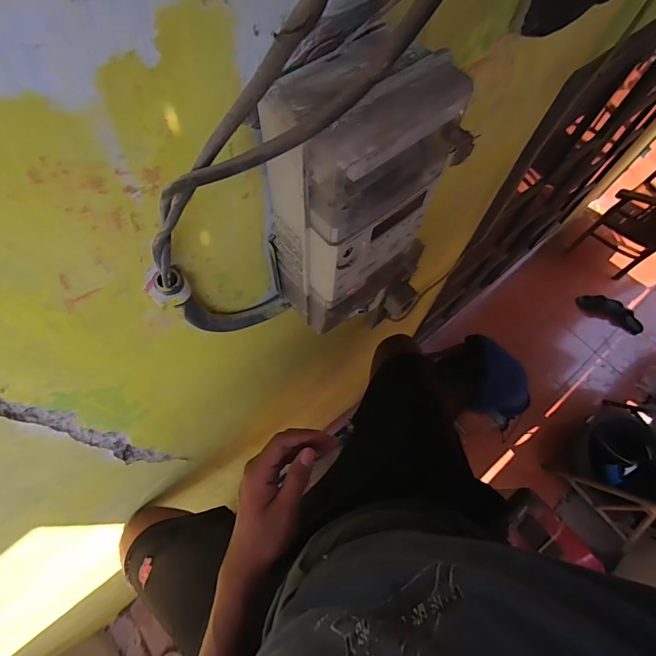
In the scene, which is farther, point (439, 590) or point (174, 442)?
point (174, 442)

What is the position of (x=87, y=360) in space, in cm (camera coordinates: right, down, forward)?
(-21.8, 2.9, 33.9)

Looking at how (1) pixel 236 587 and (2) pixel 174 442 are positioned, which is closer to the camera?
(1) pixel 236 587

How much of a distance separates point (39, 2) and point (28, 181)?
85 mm

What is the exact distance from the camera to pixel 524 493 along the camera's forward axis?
1.370m

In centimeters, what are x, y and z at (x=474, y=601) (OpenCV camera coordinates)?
(8.8, 16.5, 22.6)

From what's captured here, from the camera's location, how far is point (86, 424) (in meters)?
0.421

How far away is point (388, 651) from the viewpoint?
0.213m

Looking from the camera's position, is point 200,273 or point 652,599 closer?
point 652,599

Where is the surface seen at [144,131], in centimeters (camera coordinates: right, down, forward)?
(-10.9, -11.7, 22.3)

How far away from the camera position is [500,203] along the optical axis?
913 millimetres

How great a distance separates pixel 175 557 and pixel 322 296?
1.739 ft

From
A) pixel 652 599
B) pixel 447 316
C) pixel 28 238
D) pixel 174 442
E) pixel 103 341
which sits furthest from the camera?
pixel 447 316

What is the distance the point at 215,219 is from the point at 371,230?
132mm

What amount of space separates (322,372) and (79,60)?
33.30 inches

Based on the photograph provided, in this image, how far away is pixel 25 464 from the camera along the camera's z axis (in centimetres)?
37.8

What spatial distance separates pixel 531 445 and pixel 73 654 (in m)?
2.371

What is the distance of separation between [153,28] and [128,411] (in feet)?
1.314

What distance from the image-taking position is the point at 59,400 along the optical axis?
0.357 metres

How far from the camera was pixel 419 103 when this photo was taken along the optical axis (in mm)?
244

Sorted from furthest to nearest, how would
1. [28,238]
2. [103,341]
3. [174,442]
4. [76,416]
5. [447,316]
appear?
[447,316] > [174,442] > [76,416] > [103,341] > [28,238]

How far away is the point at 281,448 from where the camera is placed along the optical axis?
1.228ft

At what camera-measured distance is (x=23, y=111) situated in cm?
18.0
